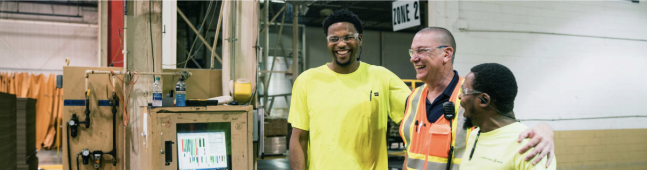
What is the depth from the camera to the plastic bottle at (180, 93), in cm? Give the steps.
Edges: (180, 77), (180, 106)
Physical size across the line of sight ≈ 23.7 cm
Size in the image = 106 - 77 = 29 px
Focal length ≈ 440 px
Depth = focal length * physical size / size in the image = 440 * 23.7 / 29 = 359.6 cm
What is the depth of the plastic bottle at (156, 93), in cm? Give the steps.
Edges: (158, 76), (157, 106)
Physical size across the line of sight ≈ 24.6 cm
Size in the image = sqrt((158 - 157)^2 + (106 - 76)^2) = 30 px
Depth = focal length * physical size / size in the image = 440 * 24.6 / 30 = 360.8 cm
